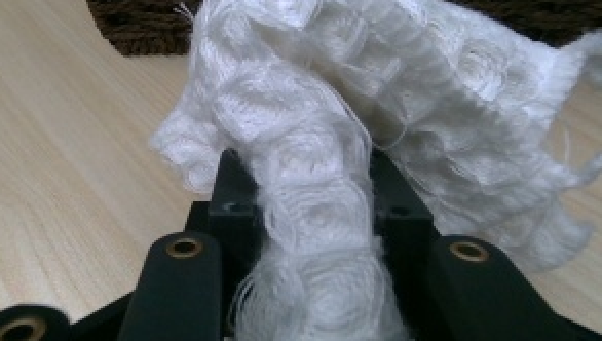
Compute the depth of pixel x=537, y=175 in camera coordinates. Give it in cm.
That's 9.6cm.
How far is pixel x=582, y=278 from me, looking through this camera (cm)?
Looks like 14.3cm.
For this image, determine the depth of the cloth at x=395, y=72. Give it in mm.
The camera is 87mm from the cloth at x=395, y=72.
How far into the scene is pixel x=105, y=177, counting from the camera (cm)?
Maybe 16.1cm.
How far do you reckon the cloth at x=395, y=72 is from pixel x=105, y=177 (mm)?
119mm
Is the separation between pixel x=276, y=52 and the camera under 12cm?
Yes
